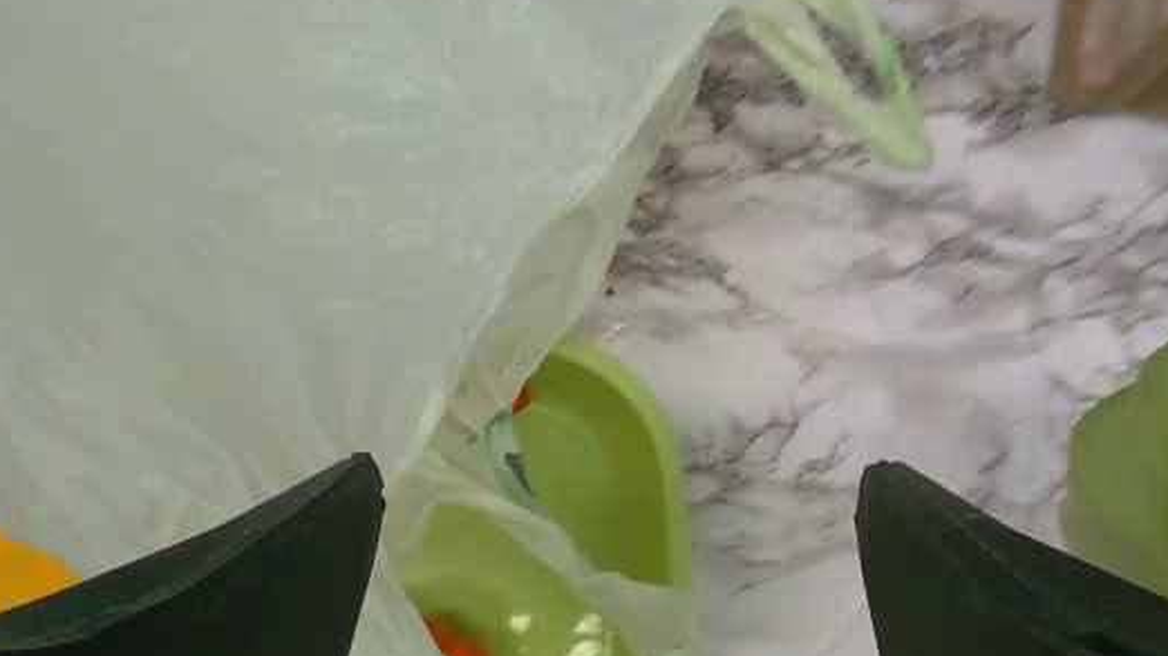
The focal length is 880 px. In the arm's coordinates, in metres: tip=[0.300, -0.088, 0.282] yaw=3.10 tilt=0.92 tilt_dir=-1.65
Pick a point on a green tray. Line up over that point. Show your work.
Green tray: at (598, 442)
Going straight down, the gripper lands at: (620, 442)
Offset right in the image ≈ -0.010 m
Offset up in the image ≈ 0.000 m
Image right, in the arm's axes = (cos(yaw), sin(yaw)) = (cos(3.10), sin(3.10)) = (-0.999, 0.042)
Image up, in the arm's axes = (-sin(yaw), cos(yaw)) = (-0.042, -0.999)
Move = offset right × image right + offset up × image up = -0.010 × (-0.999, 0.042) + 0.000 × (-0.042, -0.999) = (0.010, 0.000) m
Goal = tip + move = (0.300, -0.088) + (0.010, 0.000) = (0.310, -0.088) m
Length of the move = √(0.010² + 0.000²) = 0.010 m
Lined up already (within 0.02 m)? 0.010 < 0.02, so yes
